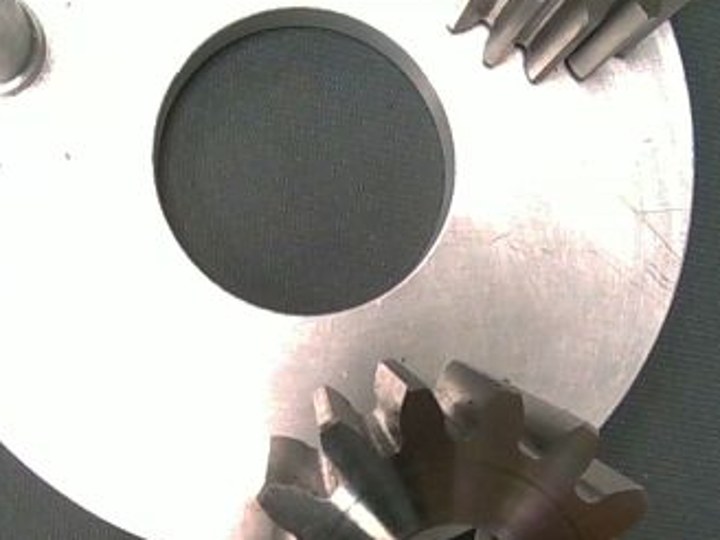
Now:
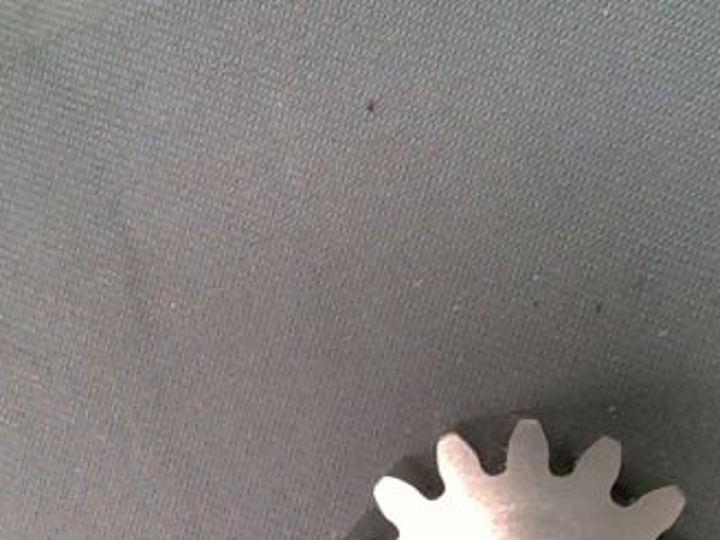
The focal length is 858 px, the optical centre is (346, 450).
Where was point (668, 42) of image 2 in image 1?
out of view
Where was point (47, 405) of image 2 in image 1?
out of view
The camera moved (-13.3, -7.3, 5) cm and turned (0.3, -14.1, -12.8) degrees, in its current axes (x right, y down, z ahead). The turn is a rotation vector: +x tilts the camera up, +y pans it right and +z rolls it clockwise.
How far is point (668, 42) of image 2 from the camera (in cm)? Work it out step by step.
In image 1: out of view, so can't triangulate
Depth ≈ 10.4 cm
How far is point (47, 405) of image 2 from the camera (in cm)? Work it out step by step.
In image 1: out of view, so can't triangulate
Depth ≈ 12.0 cm
